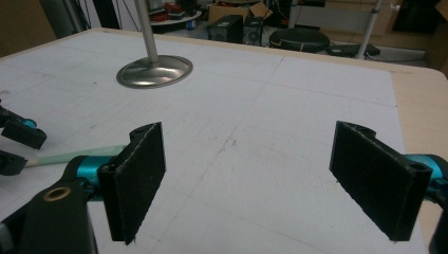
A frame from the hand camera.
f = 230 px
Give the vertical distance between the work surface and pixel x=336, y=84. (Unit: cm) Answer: It's 0.0 centimeters up.
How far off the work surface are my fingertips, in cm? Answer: The tips are 11.7 centimeters up.
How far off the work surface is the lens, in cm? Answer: The camera is at 19.2 centimeters.
